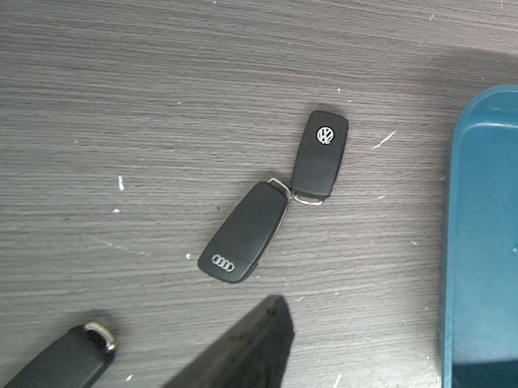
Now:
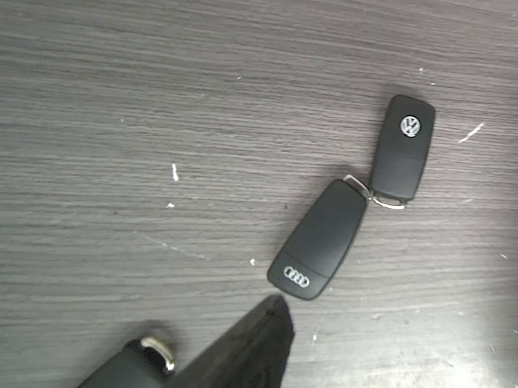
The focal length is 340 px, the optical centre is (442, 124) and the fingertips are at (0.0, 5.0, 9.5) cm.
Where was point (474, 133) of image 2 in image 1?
[386, 140]
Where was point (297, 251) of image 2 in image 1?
[226, 244]
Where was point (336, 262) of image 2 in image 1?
[259, 250]
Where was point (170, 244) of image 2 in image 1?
[115, 244]
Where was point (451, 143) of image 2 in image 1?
[365, 149]
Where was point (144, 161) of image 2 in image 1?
[94, 175]
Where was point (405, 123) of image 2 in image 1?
[320, 133]
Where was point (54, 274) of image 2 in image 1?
[10, 273]
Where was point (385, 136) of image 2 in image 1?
[304, 145]
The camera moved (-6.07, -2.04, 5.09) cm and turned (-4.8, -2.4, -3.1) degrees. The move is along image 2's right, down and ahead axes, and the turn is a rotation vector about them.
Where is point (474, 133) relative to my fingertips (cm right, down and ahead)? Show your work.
Same point in image 1: (386, 140)
Lens distortion: small
Corrected for the turn = (386, 140) rotated by (4.8, 2.4, 3.1) degrees = (401, 109)
Parallax in x = 401 − 474 = -73 px
Pixels from centre = 401 − 442 = -41 px
Depth = (focal length × move right − pixels from centre × move ahead) ÷ parallax = (340 × (-6.07) − (-41) × 5.09) ÷ (-73) = (-2063.8 − (-208.69)) ÷ (-73) = -1855.11 ÷ (-73) = 25.4 cm
Right of the camera = (x − centre x) × depth ÷ focal length = (474 − 442) × 25.4 ÷ 340 = 2.4 cm
Down from the camera = (y − centre y) × depth ÷ focal length = (133 − 124) × 25.4 ÷ 340 = 0.7 cm
From the fingertips = (right, down, depth) − fingertips = (2.4, 0.7, 25.4) − (0.0, 5.0, 9.5) = (2.4, -4.3, 15.9) cm
Between the fingers? no
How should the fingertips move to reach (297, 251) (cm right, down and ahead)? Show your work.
Same point in image 1: (226, 244)
Lens distortion: small
Corrected for the turn = (226, 244) rotated by (4.8, 2.4, 3.1) degrees = (245, 199)
Parallax in x = 245 − 297 = -52 px
Pixels from centre = 245 − 442 = -197 px
Depth = (focal length × move right − pixels from centre × move ahead) ÷ parallax = (340 × (-6.07) − (-197) × 5.09) ÷ (-52) = (-2063.8 − (-1002.73)) ÷ (-52) = -1061.07 ÷ (-52) = 20.4 cm
Right of the camera ≈ -8.7 cm
Down from the camera ≈ 7.2 cm
From the fingertips = (right, down, depth) − fingertips = (-8.7, 7.2, 20.4) − (0.0, 5.0, 9.5) = (-8.7, 2.2, 10.9) cm
Between the fingers? no
